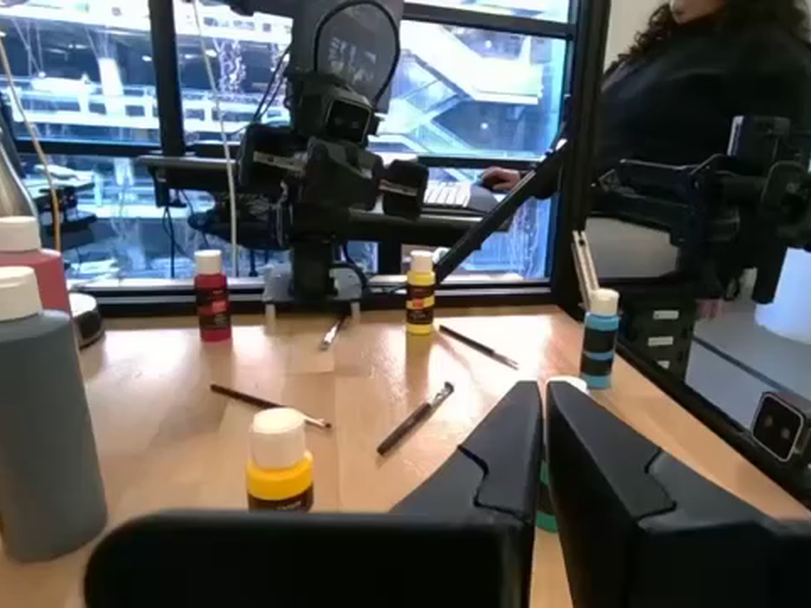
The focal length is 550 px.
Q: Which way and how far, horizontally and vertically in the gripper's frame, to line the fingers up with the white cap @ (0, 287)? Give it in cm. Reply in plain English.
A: The gripper should go 25.3 centimetres to the left and 2.6 centimetres down.
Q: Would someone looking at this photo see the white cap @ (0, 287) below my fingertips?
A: No.
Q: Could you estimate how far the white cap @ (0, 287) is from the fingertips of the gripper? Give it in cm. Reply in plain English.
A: Distance from the fingertips to the white cap @ (0, 287): 30.0 centimetres.
